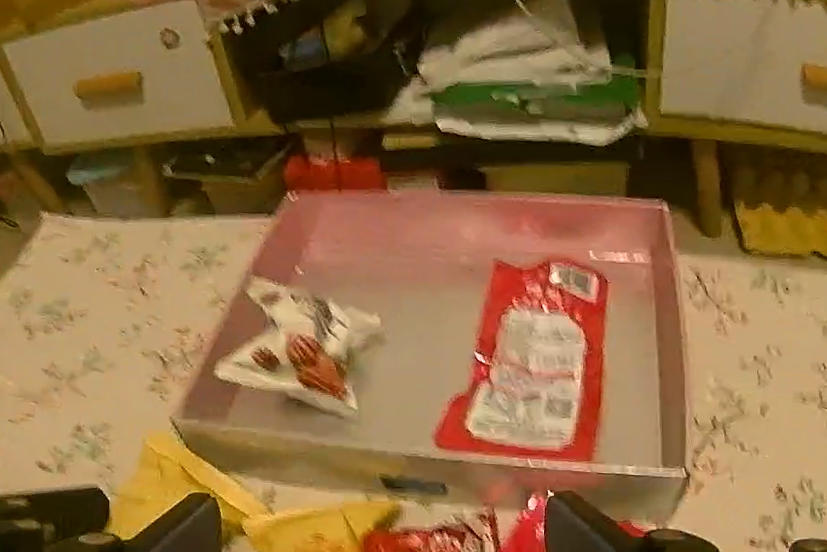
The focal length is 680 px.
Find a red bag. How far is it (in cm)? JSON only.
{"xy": [530, 401], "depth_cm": 33.9}
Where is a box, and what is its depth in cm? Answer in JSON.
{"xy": [424, 282], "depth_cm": 43.0}
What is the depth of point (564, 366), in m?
0.355
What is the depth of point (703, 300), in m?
0.385
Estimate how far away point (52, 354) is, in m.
0.438
